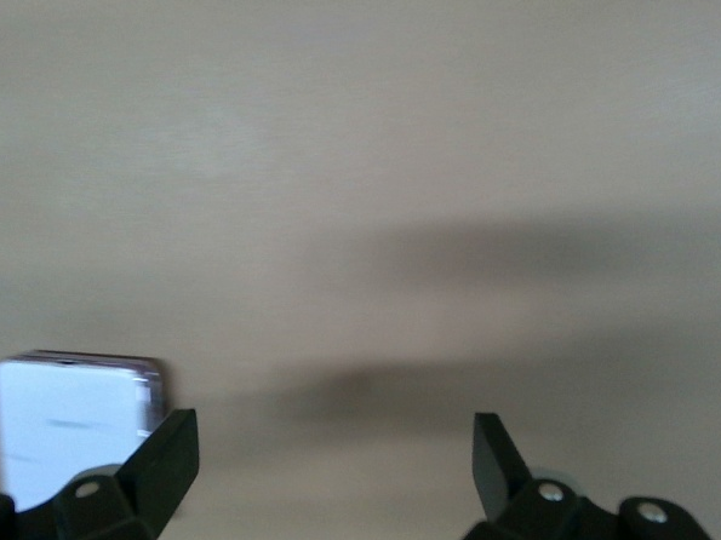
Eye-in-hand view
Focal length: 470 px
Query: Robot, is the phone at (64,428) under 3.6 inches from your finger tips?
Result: No
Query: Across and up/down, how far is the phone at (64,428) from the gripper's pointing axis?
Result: Left by 5.2 inches, then down by 1.1 inches
